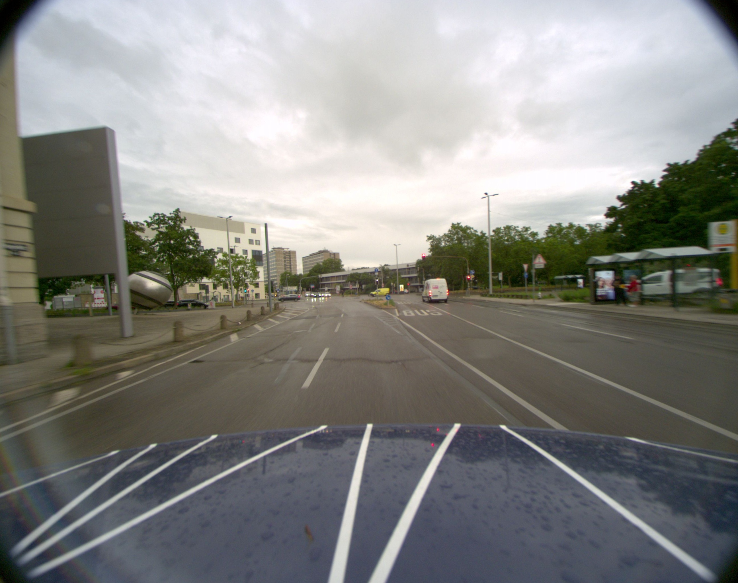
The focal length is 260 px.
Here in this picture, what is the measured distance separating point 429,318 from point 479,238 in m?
44.8

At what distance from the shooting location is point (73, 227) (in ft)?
32.8

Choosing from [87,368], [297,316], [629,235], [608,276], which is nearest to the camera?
[87,368]

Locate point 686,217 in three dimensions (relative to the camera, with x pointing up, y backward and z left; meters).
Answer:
(8.27, -27.78, -33.91)

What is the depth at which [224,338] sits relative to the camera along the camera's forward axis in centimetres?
1076

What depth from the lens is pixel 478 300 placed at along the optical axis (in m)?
30.2

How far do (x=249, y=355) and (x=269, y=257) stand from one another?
17.8m

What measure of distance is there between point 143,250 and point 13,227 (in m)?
28.5

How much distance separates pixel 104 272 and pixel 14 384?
250 inches

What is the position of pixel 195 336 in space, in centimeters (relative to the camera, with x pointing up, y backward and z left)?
(-172, -1056, 712)

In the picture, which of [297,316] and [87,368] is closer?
[87,368]

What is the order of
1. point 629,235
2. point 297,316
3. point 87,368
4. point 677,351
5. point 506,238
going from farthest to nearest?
1. point 506,238
2. point 629,235
3. point 297,316
4. point 677,351
5. point 87,368

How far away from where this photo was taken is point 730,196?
85.9ft

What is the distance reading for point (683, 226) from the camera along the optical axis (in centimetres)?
2875

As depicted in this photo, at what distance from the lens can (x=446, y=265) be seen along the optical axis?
5438cm

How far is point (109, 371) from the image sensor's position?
594 cm

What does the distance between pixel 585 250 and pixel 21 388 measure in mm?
99892

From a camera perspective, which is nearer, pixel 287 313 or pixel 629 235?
pixel 287 313

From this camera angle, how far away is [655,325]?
31.8ft

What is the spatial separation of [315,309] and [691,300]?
1008 inches

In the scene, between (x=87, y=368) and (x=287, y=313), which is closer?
(x=87, y=368)

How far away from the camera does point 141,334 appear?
12264 millimetres

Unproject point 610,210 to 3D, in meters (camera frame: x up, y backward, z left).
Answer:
(11.39, -35.14, -32.61)
